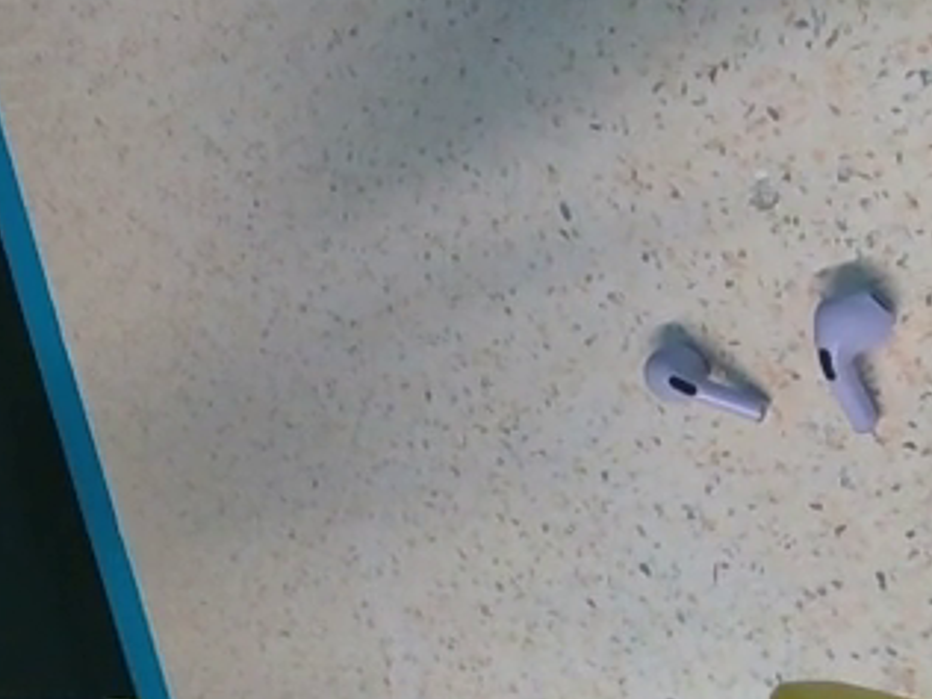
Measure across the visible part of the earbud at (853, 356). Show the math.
Actual size ~ 3.1 cm
Edge pixels: (853, 293), (853, 426)
Size in the image = 426 - 293 = 133 px
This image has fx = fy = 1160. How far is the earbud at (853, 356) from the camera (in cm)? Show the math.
Distance from the camera = focal length * actual size / size in the image = 1160 * 3.1 / 133 = 27.0 cm
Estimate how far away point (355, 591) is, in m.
0.460
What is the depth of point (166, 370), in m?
0.555
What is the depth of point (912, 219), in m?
0.247
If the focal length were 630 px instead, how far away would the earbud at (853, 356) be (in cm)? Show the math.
Distance from the camera = focal length * actual size / size in the image = 630 * 3.1 / 133 = 14.7 cm
